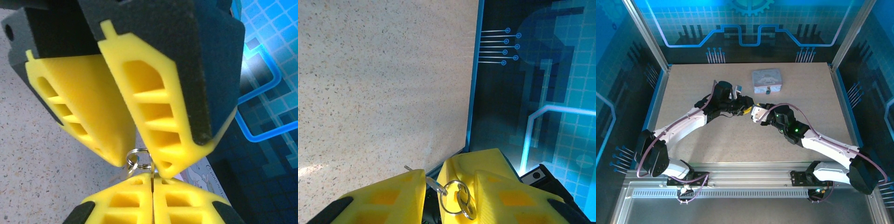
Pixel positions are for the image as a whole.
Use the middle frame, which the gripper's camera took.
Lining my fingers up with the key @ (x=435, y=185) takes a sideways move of 0.9 cm left.
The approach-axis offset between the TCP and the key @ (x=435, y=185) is 1.2 cm.
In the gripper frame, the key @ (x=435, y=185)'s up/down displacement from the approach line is 2.0 cm down.
